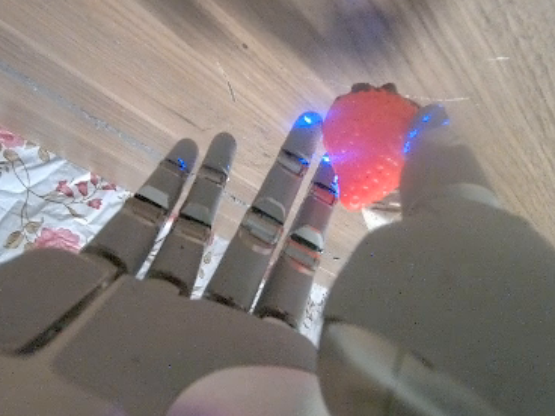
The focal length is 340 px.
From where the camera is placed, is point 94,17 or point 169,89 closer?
point 94,17

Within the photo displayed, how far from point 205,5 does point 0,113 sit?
421 mm

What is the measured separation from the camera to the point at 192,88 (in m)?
0.238

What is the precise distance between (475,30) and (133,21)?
17.3 cm

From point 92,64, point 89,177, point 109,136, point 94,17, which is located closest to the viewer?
point 94,17

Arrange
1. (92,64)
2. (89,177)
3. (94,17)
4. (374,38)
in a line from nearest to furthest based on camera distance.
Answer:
(374,38) < (94,17) < (92,64) < (89,177)

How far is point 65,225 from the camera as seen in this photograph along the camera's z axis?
1.767ft

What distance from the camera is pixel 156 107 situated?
279mm

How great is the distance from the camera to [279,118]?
9.44 inches

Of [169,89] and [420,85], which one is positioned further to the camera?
[169,89]

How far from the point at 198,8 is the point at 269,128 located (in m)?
0.100

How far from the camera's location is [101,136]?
1.264 ft

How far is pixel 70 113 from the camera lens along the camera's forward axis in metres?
0.349

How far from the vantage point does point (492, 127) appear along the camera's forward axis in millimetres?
189

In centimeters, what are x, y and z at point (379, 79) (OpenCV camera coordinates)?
(5.1, -6.1, 18.0)

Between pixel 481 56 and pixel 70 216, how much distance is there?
1.940 feet

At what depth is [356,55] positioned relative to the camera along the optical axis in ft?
0.557

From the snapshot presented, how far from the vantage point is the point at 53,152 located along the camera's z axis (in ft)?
1.702

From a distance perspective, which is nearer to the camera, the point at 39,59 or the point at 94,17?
the point at 94,17

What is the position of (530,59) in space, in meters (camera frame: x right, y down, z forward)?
(0.101, -0.055, 0.148)

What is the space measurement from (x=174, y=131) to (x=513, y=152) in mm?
257

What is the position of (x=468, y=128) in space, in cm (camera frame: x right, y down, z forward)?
(10.2, -3.9, 19.5)
